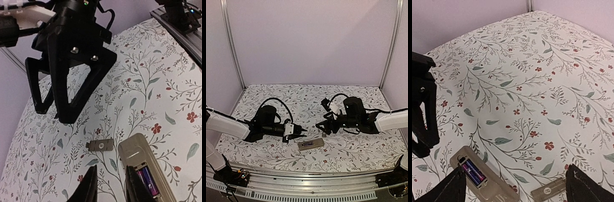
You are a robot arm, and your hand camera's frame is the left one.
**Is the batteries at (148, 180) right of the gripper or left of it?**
right

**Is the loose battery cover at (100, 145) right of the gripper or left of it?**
left

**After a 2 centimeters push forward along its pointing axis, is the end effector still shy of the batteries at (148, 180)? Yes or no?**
Yes

